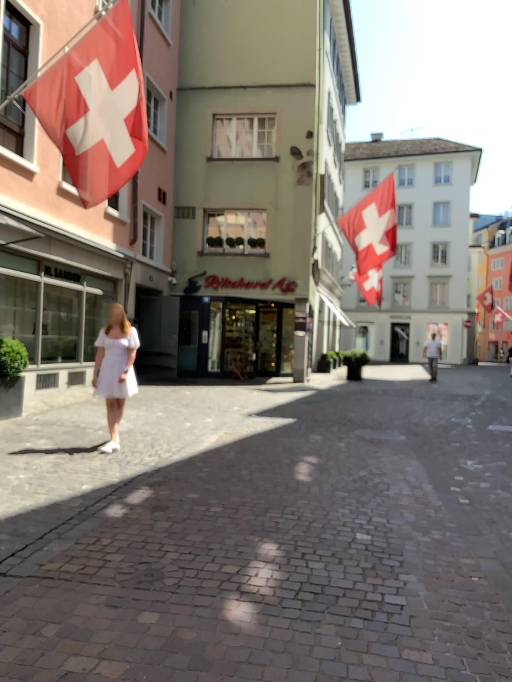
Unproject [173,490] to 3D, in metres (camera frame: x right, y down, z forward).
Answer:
(-0.71, 1.28, 4.84)

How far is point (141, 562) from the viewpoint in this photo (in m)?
3.35

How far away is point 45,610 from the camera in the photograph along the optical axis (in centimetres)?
275

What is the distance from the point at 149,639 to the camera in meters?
2.50

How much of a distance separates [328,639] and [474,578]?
50.0 inches

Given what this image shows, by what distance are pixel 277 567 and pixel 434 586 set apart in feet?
2.91

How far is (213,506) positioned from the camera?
14.7 ft

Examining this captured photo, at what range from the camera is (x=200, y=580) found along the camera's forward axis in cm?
311

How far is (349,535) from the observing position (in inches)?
155

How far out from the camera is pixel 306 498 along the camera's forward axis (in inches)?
187

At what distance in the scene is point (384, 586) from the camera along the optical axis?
3.15 meters

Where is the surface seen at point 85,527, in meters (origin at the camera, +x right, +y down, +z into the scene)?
(-1.18, 1.29, 3.91)

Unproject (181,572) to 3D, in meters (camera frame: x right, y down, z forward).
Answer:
(-0.43, 1.31, 3.21)

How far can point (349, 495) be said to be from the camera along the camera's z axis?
16.0 ft
